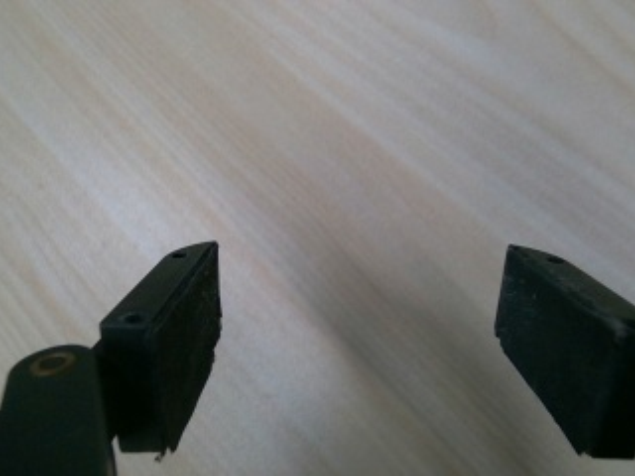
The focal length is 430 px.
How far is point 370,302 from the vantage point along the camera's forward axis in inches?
5.23

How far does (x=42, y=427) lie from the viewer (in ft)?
0.172

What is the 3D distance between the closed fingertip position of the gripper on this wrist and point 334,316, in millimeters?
29

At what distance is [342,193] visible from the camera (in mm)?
137

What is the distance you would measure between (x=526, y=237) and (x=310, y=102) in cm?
7.9

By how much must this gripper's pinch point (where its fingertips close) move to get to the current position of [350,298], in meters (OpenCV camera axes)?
(0.002, 0.012, 0.022)

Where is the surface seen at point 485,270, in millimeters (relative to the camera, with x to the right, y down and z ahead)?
(50, 10, 128)

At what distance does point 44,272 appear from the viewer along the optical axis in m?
0.153

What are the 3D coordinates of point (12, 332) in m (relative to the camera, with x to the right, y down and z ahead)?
(-0.109, 0.034, 0.153)

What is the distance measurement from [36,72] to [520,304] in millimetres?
180

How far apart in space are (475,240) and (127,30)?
0.462ft

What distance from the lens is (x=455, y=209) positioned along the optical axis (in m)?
0.131

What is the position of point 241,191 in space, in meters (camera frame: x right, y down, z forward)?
(-0.025, -0.015, 0.143)

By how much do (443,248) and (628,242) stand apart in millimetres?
51

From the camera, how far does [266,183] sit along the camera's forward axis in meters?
0.141

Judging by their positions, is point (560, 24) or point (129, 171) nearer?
point (560, 24)

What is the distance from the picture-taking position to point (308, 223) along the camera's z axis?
13.8 centimetres

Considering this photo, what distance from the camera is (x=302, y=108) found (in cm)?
14.1

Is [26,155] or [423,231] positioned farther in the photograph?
[26,155]

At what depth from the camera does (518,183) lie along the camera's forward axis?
0.421 ft

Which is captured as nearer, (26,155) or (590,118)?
(590,118)

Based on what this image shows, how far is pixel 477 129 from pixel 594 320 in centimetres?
7.8

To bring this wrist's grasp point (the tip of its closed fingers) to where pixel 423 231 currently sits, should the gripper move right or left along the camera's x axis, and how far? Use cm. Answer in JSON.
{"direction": "right", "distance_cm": 2.4}

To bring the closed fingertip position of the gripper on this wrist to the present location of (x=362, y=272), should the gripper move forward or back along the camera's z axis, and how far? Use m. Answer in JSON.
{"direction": "forward", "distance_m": 0.022}
